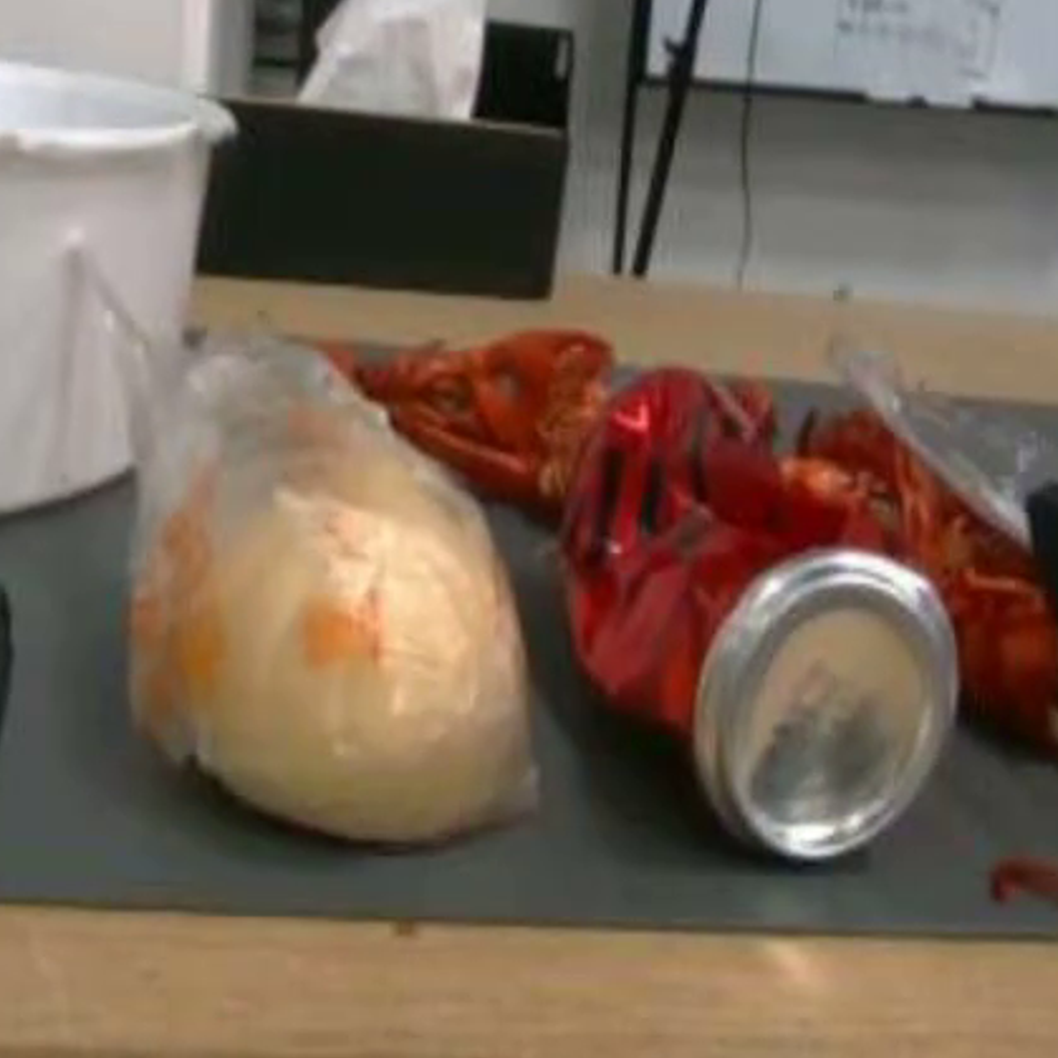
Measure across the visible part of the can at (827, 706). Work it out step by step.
True span: about 5.0 cm
Edges: (708, 647), (938, 762)
Apparent span = sqrt((938 - 708)^2 + (762 - 647)^2) = 257 px
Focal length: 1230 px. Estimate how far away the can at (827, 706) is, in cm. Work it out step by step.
Distance from the camera = focal length * true span / apparent span = 1230 * 5.0 / 257 = 23.9 cm
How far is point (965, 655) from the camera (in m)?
0.311
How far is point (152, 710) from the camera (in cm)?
23.8
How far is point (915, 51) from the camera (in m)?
2.591
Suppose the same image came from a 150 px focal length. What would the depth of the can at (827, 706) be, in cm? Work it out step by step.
Distance from the camera = focal length * true span / apparent span = 150 * 5.0 / 257 = 2.9 cm
